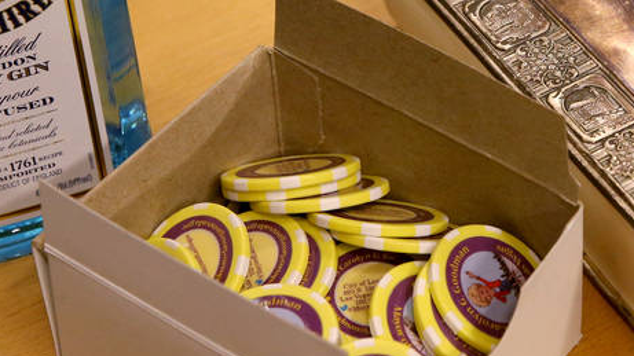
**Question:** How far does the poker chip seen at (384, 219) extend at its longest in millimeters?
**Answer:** 39 mm

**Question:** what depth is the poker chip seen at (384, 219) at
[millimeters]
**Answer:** 589 mm

